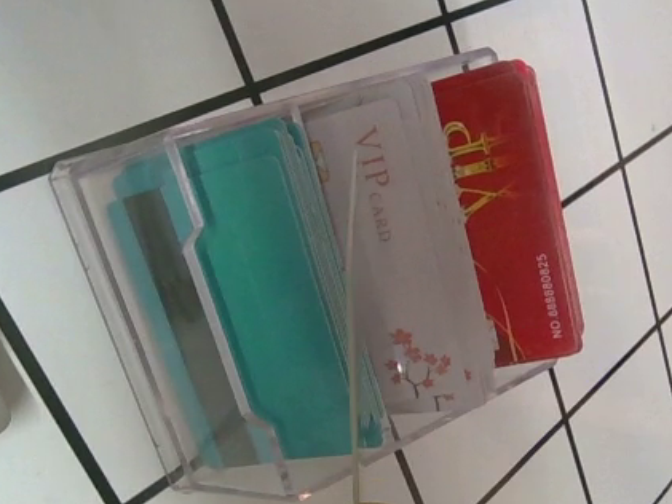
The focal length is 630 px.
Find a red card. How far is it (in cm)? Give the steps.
Position in the image: (490, 104)
Opposite edges: (480, 68), (546, 358)
Size in the image = sqrt((546 - 480)**2 + (358 - 68)**2) = 297 px
Physical size ~ 8.9 cm
Distance = focal length * physical size / size in the image = 630 * 8.9 / 297 = 18.9 cm
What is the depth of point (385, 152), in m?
0.168
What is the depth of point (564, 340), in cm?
19.4
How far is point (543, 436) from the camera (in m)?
0.311
